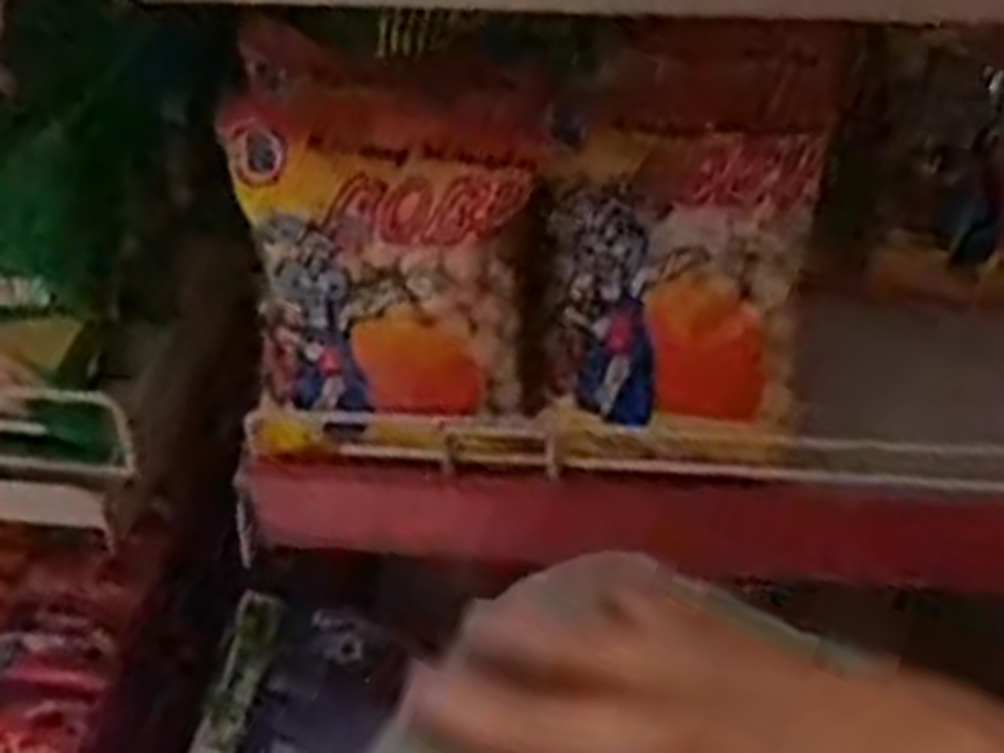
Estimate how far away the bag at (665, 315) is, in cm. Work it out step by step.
Opposite edges: (704, 133), (702, 455)
Actual size: about 11.8 cm
Apparent size = sqrt((704 - 702)^2 + (455 - 133)^2) = 322 px
Focal length: about 1460 px
Depth = focal length * actual size / apparent size = 1460 * 11.8 / 322 = 53.5 cm
